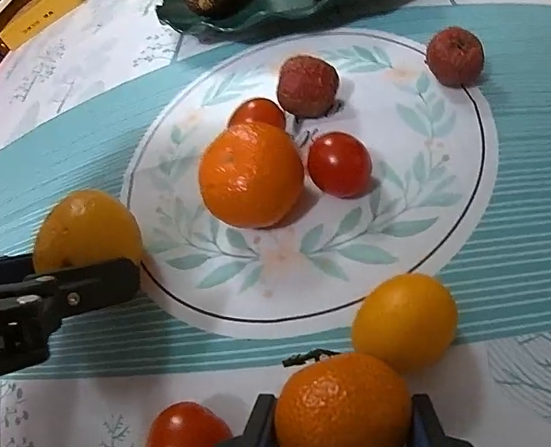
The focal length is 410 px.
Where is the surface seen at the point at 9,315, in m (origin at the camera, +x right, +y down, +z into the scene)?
(-0.076, 0.021, 0.095)

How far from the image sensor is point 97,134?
0.281 m

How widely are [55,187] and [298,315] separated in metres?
0.215

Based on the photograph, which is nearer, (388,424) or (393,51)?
(388,424)

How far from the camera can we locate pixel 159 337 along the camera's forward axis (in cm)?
17.3

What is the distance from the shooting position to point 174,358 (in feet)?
0.544

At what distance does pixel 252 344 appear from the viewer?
0.157 m

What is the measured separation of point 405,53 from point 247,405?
0.207m

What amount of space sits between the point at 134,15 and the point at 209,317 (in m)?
0.384

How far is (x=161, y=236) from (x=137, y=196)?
0.126ft

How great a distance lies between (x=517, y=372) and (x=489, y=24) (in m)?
0.219

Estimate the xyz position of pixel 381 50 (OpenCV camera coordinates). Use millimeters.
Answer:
(59, -108, 228)

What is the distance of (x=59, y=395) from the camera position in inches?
7.01

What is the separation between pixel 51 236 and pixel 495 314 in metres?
0.184

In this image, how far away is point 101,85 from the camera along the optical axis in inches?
12.76

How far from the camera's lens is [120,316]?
0.614ft

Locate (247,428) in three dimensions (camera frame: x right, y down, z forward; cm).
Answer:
(-0.9, 5.2, 9.6)

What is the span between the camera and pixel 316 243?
0.171 meters

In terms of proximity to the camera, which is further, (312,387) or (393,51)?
(393,51)

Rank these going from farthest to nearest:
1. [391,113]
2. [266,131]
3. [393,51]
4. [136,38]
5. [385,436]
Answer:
[136,38] > [393,51] > [391,113] > [266,131] > [385,436]

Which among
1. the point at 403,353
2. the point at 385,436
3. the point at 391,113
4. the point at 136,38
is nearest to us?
the point at 385,436

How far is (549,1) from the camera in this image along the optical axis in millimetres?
221

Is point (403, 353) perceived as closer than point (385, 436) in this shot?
No
